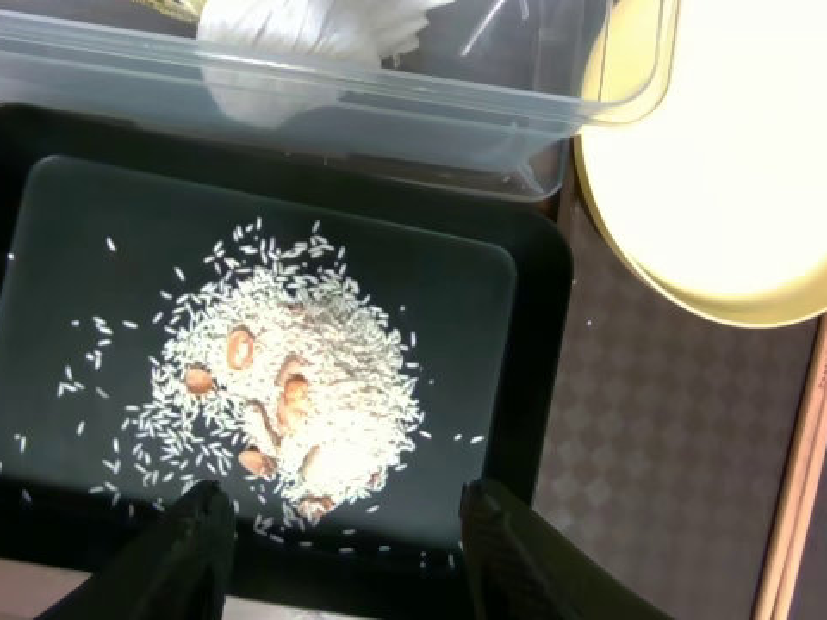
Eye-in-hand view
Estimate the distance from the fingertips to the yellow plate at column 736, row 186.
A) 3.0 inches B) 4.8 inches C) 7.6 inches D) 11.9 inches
D
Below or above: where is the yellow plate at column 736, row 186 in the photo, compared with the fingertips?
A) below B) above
B
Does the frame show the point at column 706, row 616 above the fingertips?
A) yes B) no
B
